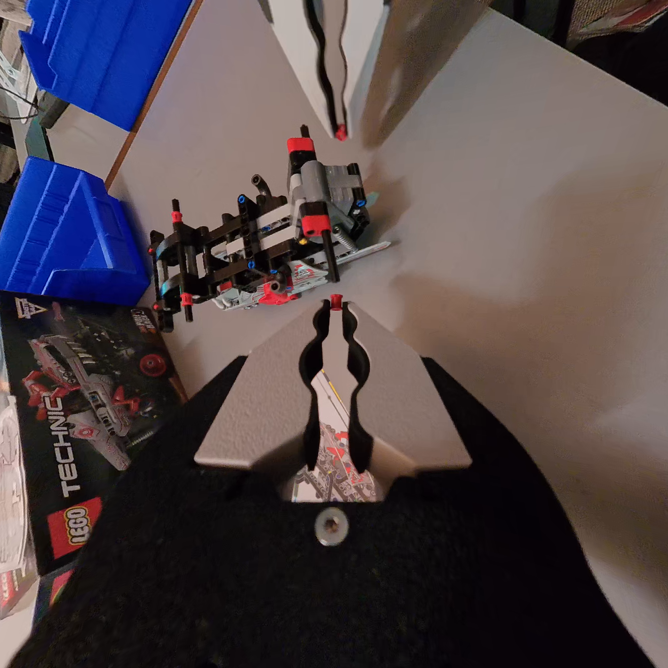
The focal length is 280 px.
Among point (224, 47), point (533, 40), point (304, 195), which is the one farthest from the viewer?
point (224, 47)

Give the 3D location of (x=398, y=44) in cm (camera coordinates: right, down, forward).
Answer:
(5.2, -23.2, 22.5)

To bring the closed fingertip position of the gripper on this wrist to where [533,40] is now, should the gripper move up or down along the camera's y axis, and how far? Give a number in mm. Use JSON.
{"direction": "up", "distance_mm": 172}

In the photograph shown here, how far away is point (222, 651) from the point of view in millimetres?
38

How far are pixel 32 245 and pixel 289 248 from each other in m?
0.536

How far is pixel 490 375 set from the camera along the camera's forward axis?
0.594 feet

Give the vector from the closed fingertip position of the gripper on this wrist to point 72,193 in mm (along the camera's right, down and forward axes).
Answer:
(-394, -197, 269)

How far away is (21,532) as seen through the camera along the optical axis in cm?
19.3

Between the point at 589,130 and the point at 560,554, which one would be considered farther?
the point at 589,130

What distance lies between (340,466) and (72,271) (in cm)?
35.7

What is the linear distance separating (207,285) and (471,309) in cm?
18.9

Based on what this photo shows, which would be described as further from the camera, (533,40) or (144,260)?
(144,260)

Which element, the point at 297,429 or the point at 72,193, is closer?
the point at 297,429

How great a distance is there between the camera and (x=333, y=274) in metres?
0.155

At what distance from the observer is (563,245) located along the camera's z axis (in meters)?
0.165

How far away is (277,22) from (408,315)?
0.187 meters

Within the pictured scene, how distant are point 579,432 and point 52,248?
27.84 inches

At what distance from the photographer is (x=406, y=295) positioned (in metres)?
0.212

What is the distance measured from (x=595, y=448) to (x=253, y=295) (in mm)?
243

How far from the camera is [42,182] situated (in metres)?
0.398

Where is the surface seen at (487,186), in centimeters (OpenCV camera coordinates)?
(10.3, -9.9, 18.8)

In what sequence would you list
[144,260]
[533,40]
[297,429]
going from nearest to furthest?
[297,429]
[533,40]
[144,260]

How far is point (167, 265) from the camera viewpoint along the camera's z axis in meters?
0.215

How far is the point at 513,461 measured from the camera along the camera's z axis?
0.213ft

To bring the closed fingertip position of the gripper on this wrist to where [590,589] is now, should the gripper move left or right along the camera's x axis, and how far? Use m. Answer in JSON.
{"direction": "right", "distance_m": 0.042}

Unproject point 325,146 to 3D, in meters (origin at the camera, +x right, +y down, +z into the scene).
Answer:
(-0.008, -0.172, 0.256)

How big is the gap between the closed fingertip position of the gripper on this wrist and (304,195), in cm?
6.5
